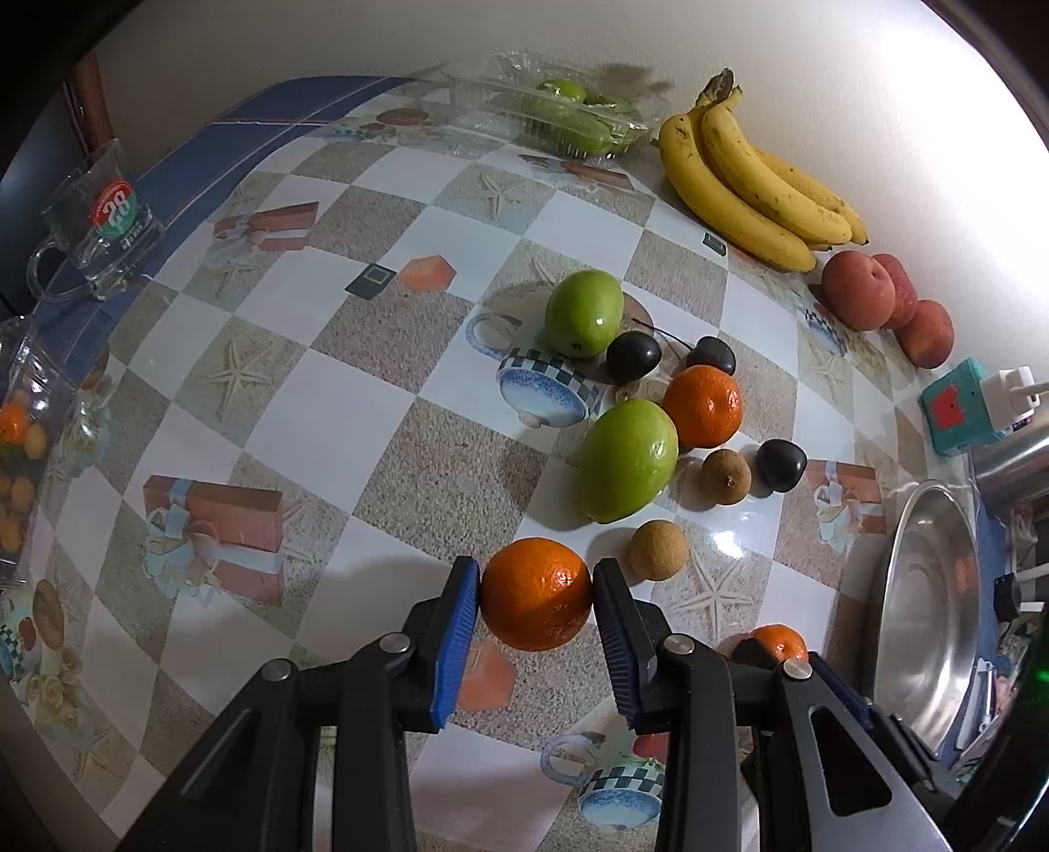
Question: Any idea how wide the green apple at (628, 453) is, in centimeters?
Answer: 5.2

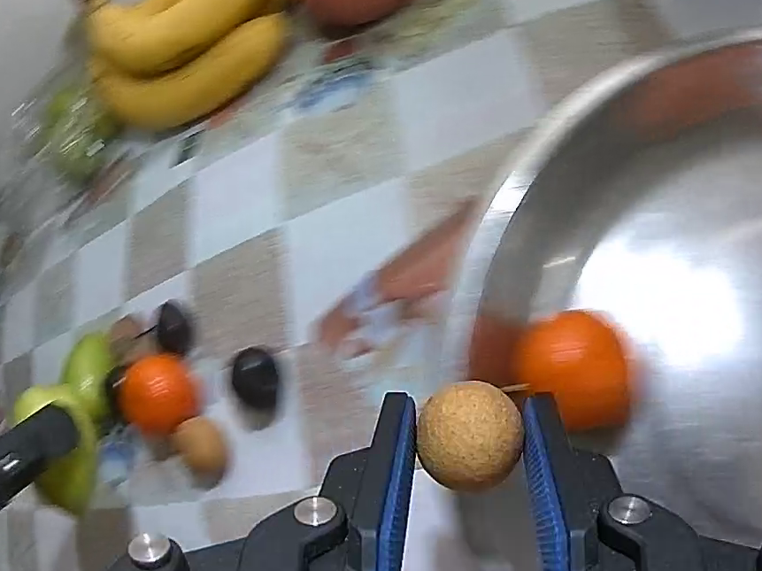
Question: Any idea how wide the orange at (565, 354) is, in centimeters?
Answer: 3.4

